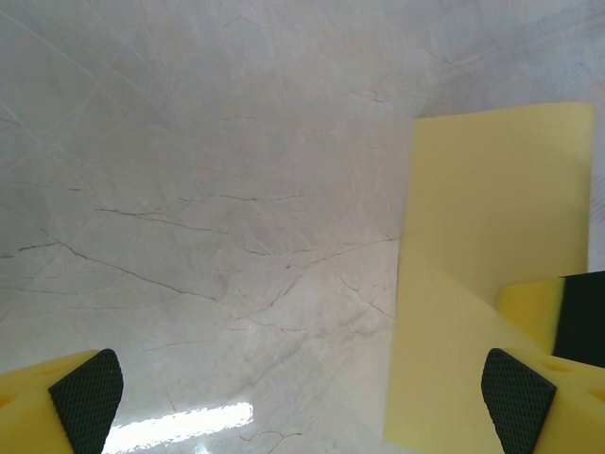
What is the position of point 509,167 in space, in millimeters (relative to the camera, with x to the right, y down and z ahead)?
(122, -35, 212)

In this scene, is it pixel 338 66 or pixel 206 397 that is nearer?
pixel 206 397

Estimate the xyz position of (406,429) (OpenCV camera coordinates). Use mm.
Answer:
(64, 119, 218)

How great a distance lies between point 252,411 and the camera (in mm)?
161

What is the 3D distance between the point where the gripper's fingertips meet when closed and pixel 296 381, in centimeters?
9.1

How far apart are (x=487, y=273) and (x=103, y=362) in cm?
19.6

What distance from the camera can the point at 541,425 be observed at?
0.235 ft

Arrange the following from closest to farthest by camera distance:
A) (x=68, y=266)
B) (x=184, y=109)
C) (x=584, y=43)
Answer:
(x=68, y=266), (x=184, y=109), (x=584, y=43)

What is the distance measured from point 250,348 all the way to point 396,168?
0.441 feet

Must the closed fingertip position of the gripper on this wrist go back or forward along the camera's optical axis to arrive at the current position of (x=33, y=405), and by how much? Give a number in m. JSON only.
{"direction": "back", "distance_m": 0.028}

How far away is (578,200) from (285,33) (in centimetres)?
17.7

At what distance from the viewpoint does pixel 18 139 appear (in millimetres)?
108

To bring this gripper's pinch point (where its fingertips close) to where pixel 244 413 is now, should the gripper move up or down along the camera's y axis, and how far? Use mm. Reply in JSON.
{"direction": "down", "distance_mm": 44}

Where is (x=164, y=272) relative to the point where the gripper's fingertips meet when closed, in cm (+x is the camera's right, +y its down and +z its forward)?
(-5.0, -1.9, 4.3)

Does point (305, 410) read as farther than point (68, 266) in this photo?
Yes

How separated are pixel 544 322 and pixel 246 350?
0.434 feet

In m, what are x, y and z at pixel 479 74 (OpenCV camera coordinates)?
(0.143, -0.121, 0.288)

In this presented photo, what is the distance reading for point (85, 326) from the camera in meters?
0.12

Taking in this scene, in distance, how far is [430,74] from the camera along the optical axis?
9.64 inches

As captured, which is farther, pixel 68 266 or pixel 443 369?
pixel 443 369

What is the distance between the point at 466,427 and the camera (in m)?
0.20

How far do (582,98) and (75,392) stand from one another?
1.961ft

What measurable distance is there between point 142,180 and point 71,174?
0.072ft

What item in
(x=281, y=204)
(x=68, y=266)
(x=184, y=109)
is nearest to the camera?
(x=68, y=266)

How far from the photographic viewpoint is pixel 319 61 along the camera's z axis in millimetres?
183

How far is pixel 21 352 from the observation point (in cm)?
10.9

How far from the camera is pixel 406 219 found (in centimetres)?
23.0
